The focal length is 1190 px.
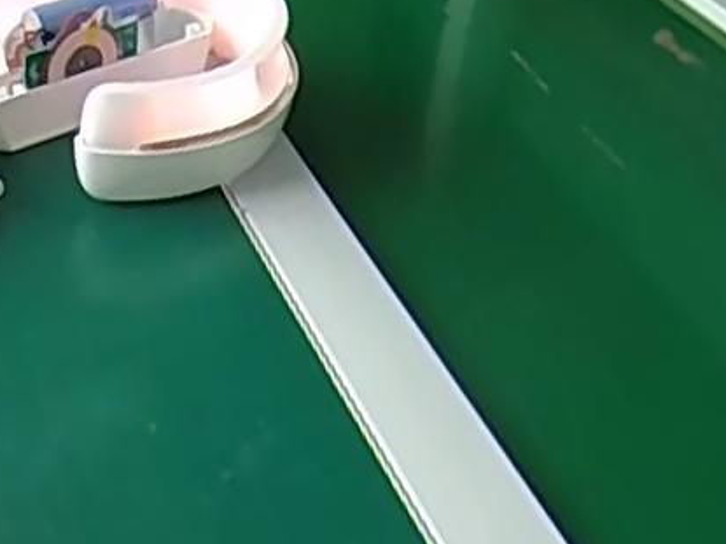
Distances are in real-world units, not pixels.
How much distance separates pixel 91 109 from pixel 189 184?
5.9 centimetres

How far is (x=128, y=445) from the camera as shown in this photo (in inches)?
15.11

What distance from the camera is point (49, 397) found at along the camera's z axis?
1.309 ft

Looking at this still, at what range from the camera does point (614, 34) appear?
861 mm

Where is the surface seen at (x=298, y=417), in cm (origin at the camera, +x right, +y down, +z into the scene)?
(-2.2, 4.8, 40.3)

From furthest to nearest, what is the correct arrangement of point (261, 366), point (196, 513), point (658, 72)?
1. point (658, 72)
2. point (261, 366)
3. point (196, 513)

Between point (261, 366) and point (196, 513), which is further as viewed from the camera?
point (261, 366)

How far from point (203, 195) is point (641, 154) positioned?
46.2 centimetres

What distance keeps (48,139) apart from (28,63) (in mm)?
37

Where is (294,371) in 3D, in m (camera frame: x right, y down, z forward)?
(-0.024, 0.034, 0.417)

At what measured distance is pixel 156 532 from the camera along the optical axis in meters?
0.36

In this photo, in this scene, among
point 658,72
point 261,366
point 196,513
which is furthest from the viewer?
point 658,72

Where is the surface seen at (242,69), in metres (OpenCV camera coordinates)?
(-0.049, -0.082, 0.476)

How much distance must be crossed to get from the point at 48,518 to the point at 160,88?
17.5cm

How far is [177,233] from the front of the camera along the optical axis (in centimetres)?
48.8

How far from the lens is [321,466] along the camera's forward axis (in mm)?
390

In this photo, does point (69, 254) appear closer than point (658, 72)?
Yes

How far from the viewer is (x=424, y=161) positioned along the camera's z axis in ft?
3.50

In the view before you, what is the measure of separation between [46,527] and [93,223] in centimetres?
14.9

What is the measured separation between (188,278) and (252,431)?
9.0cm

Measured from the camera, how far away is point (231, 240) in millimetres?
484

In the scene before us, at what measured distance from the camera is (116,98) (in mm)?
451
